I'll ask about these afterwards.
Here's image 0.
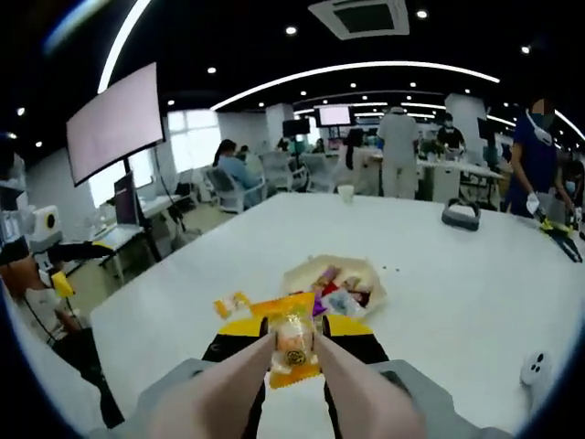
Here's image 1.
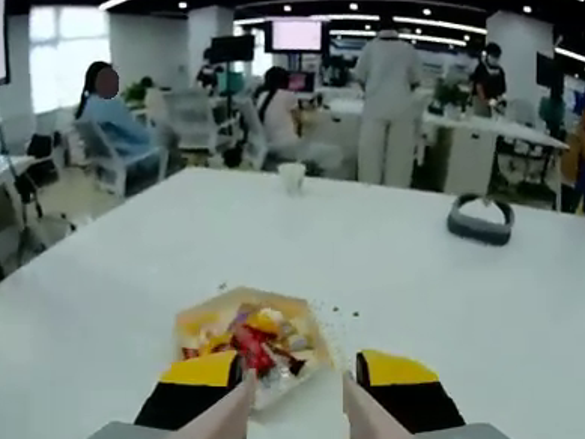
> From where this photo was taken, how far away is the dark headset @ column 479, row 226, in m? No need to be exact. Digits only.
0.7
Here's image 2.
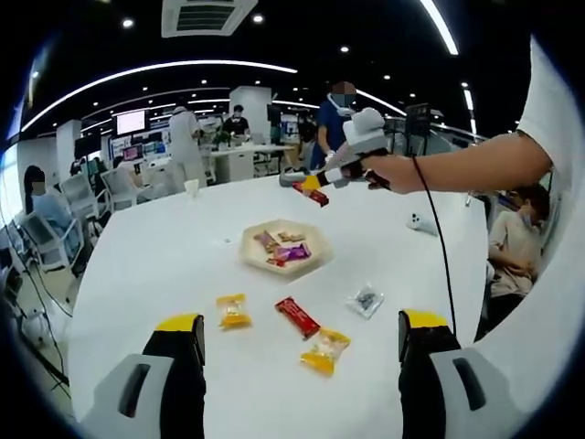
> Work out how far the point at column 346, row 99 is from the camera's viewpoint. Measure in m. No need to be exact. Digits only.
1.4
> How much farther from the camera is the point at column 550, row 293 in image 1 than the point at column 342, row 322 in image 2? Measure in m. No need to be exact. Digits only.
0.2
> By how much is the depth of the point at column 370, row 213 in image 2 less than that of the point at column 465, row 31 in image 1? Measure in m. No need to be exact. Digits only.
3.9
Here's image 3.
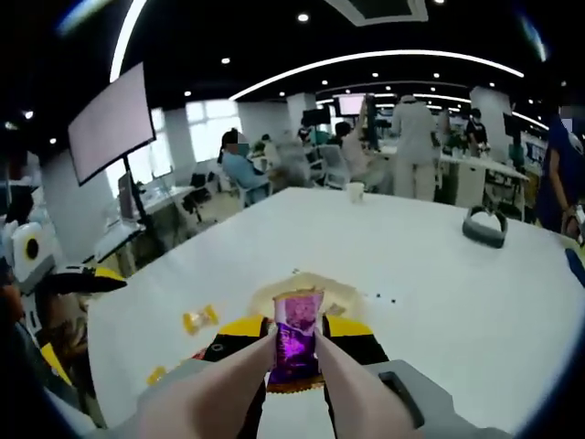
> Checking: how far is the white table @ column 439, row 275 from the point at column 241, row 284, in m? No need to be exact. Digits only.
0.5
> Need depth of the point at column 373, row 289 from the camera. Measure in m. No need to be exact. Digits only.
0.4
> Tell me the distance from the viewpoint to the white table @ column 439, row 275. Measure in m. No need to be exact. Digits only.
0.3
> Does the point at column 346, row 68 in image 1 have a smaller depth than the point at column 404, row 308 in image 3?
no
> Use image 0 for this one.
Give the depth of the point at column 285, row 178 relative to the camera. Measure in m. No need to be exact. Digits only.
2.5
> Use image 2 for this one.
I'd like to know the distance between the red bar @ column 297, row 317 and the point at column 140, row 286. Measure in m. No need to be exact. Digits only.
0.4
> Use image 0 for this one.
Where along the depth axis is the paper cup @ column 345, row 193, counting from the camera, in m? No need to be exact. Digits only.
0.8
